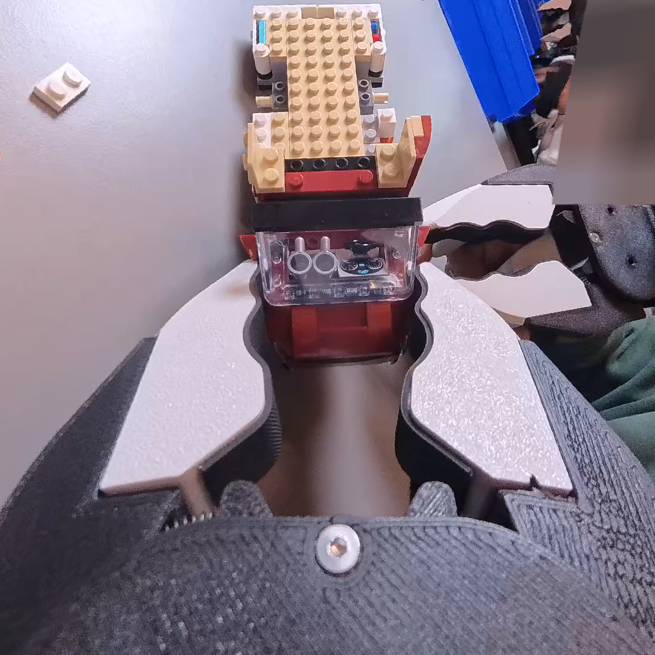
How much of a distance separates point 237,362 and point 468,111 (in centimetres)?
54.0

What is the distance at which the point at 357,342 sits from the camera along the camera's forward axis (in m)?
0.12

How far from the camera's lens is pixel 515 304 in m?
0.18

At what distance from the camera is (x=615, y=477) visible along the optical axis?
64 millimetres

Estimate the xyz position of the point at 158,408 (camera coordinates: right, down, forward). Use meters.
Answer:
(-0.033, 0.015, 0.077)

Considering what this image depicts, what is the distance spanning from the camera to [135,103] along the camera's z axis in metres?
0.14

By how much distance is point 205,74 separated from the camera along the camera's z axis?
16.2 centimetres

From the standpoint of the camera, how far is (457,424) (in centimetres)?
7.2

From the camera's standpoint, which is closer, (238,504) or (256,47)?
(238,504)

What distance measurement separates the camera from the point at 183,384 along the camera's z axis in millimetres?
82

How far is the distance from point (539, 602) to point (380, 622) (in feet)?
0.06

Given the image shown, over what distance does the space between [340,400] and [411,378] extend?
11.3 cm

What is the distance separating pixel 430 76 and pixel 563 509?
1.514 ft

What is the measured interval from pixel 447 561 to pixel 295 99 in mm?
173

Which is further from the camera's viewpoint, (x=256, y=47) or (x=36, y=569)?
(x=256, y=47)

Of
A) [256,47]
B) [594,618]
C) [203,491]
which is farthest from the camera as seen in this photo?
[256,47]

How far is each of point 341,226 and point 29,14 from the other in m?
0.12

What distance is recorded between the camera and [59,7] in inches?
4.77

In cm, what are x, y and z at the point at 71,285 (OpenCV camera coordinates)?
(-7.6, -1.3, 11.4)

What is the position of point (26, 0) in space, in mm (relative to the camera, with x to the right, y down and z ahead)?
(-97, -106, 115)

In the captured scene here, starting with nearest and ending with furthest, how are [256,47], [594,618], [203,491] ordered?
1. [594,618]
2. [203,491]
3. [256,47]

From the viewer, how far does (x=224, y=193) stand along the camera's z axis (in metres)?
0.16
